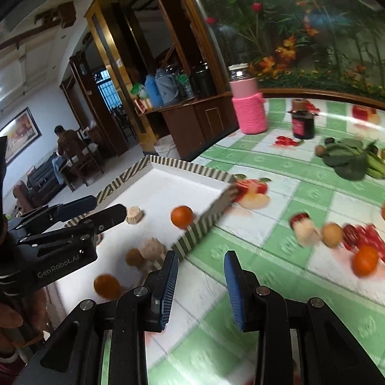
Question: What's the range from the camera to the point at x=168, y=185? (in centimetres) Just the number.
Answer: 34.1

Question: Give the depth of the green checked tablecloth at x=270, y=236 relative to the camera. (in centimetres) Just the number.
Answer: 19.9

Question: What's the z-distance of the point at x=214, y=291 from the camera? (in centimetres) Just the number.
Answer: 16.8

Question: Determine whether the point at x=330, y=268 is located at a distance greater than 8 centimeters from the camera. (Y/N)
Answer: Y

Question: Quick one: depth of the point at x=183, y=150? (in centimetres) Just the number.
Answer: 177.5

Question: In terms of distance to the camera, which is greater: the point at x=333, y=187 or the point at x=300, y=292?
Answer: point at x=333, y=187

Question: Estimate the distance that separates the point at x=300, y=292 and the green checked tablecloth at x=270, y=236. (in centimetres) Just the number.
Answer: 7.8

